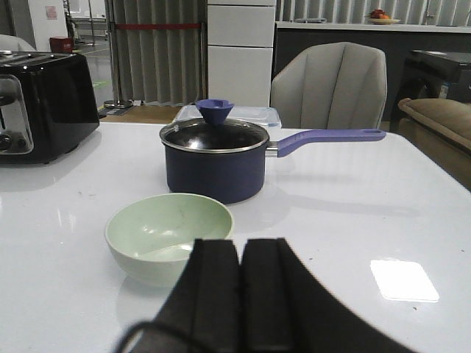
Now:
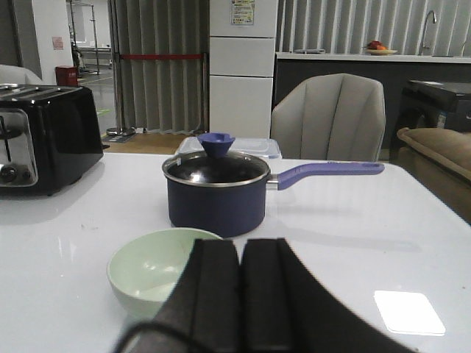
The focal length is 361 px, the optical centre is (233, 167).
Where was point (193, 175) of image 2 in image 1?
[191, 141]
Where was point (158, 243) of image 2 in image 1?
[156, 208]
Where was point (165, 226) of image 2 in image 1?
[164, 191]
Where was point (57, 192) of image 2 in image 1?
[53, 160]
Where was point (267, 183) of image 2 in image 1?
[266, 150]
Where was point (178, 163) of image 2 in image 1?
[176, 130]
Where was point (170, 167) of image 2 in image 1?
[167, 134]
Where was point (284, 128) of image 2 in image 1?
[284, 98]
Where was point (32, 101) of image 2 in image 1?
[25, 67]
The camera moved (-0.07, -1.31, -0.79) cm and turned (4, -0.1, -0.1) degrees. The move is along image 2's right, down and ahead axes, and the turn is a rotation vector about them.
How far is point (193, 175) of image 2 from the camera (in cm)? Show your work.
Same point in image 1: (191, 141)
Lens distortion: small
Without the rotation = (191, 141) rotated by (-4, 0.1, 0.1) degrees = (192, 166)
Shift in y = 166 - 175 = -9 px, too small to triangulate
Depth by eye ~ 55.4 cm
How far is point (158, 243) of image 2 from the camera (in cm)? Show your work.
Same point in image 1: (156, 208)
Lens distortion: small
Without the rotation = (156, 208) rotated by (-4, 0.1, 0.1) degrees = (156, 234)
Shift in y = 234 - 243 = -9 px, too small to triangulate
Depth by eye ~ 46.0 cm
